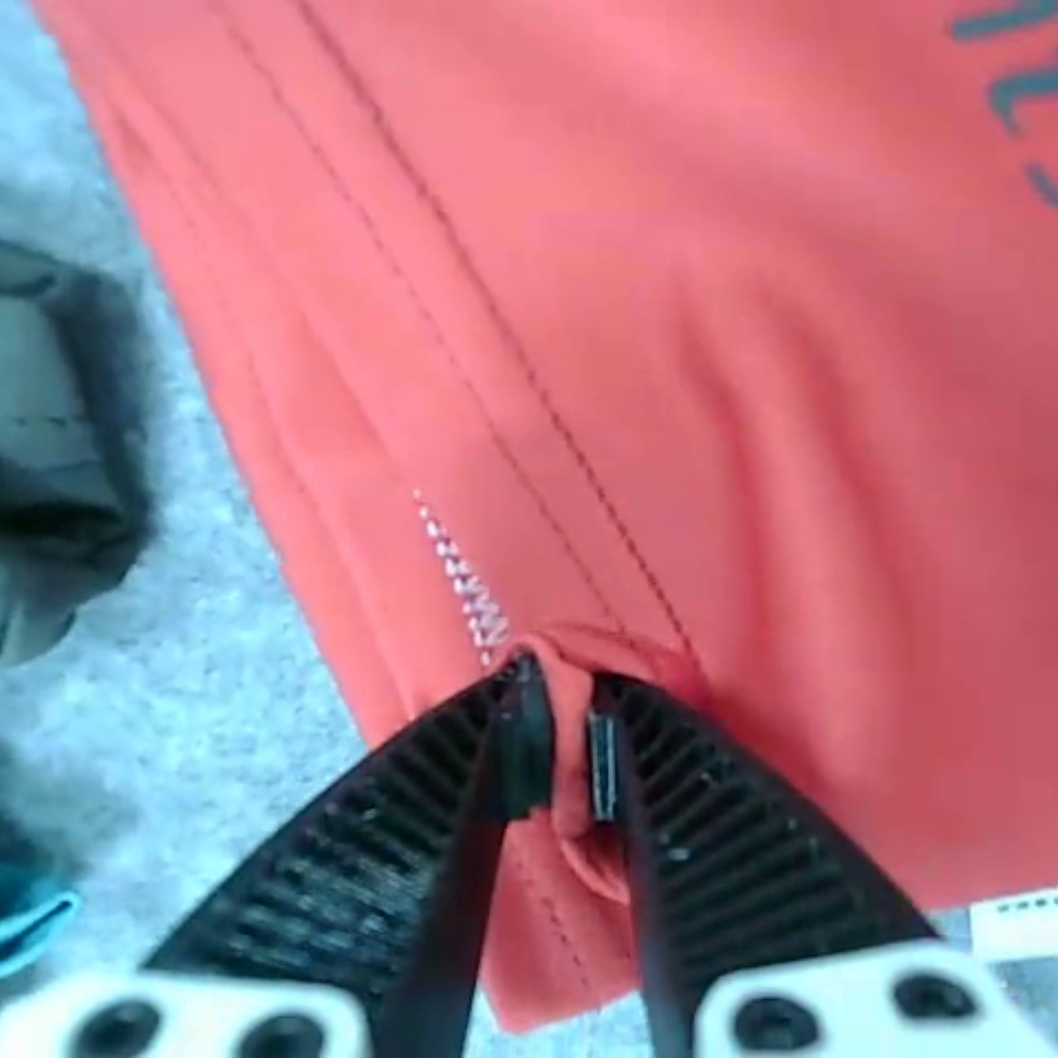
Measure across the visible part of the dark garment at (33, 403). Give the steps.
Actual size ≈ 4.2 cm
Edge pixels: (33, 254), (33, 655)
Apparent size = 655 - 254 = 401 px
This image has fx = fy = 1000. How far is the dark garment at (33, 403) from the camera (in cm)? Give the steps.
Distance = focal length · actual size / apparent size = 1000 · 4.2 / 401 = 10.5 cm
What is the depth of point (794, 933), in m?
0.084
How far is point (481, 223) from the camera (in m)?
0.106
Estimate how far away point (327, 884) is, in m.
0.088
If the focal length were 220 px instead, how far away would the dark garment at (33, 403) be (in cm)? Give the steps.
Distance = focal length · actual size / apparent size = 220 · 4.2 / 401 = 2.3 cm
